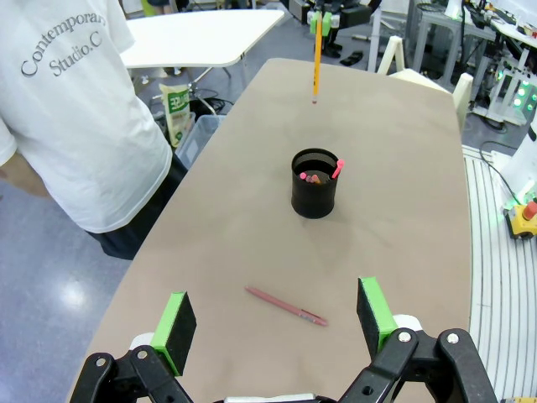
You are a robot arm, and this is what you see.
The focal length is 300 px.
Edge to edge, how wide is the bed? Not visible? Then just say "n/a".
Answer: n/a
Where in the image can you see the holder? Not visible? Then just say "n/a".
Answer: (314, 186)
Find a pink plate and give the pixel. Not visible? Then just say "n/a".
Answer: n/a
